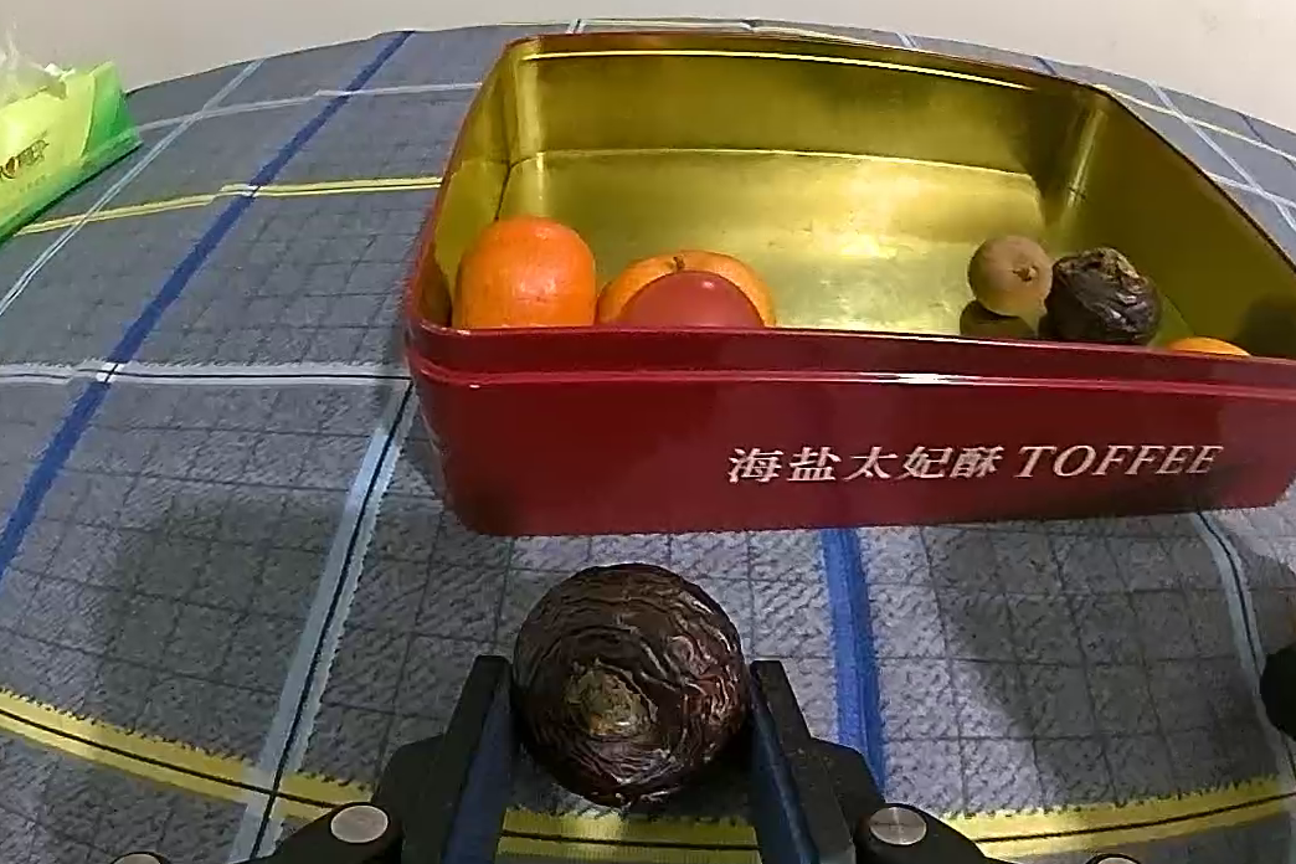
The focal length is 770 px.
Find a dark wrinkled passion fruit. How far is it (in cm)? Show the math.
Position in the image: (623, 663)
Edges: (541, 765), (709, 597)
Size in pixels = sqrt((709 - 541)^2 + (765 - 597)^2) = 238 px
Physical size ≈ 3.6 cm
Depth = focal length * physical size / size in pixels = 770 * 3.6 / 238 = 11.6 cm
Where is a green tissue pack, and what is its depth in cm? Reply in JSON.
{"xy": [16, 130], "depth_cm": 25.5}
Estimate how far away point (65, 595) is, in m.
0.148
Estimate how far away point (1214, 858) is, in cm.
10.4
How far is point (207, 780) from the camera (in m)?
0.122
